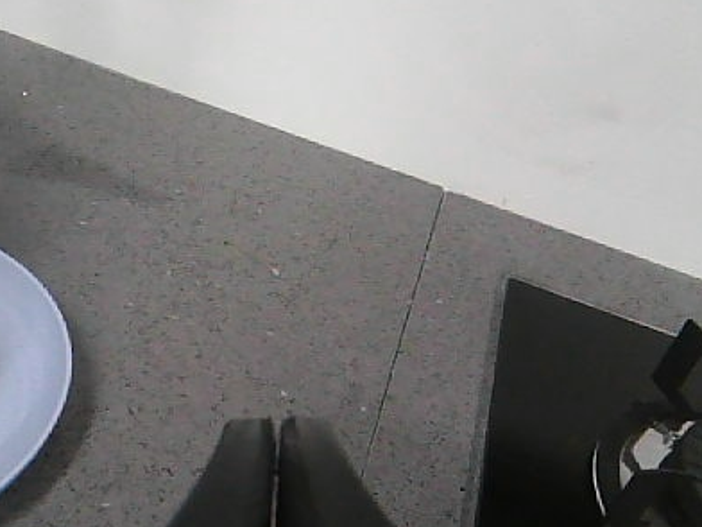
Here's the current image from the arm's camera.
greater camera distance (point (x=301, y=251), point (x=699, y=294)): Point (x=699, y=294)
closer to camera (point (x=260, y=328) vs point (x=591, y=17)): Point (x=260, y=328)
front-most of point (x=455, y=113), point (x=314, y=352): Point (x=314, y=352)
point (x=131, y=203) camera distance: 59 cm
est. distance point (x=131, y=203) to point (x=591, y=17): 34 cm
point (x=699, y=294) to point (x=260, y=328) straight line: 36 cm
